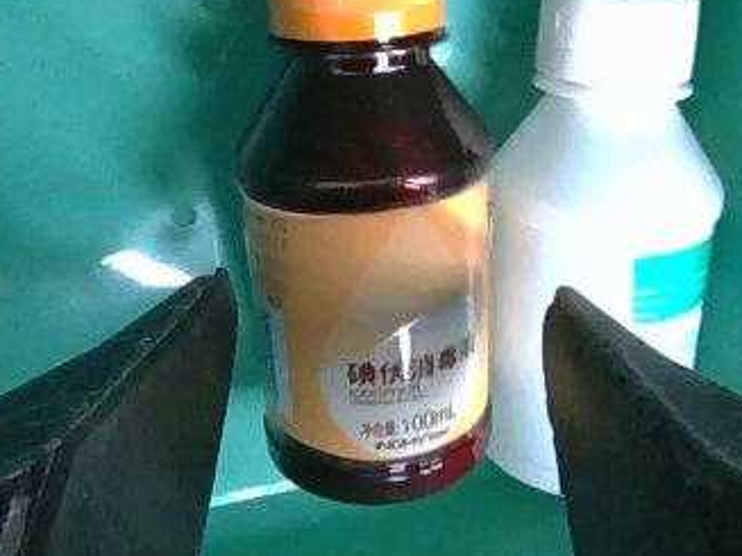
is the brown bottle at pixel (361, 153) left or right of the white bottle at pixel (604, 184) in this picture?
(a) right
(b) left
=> (b) left
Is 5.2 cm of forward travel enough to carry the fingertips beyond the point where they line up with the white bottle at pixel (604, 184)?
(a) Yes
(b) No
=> (a) Yes
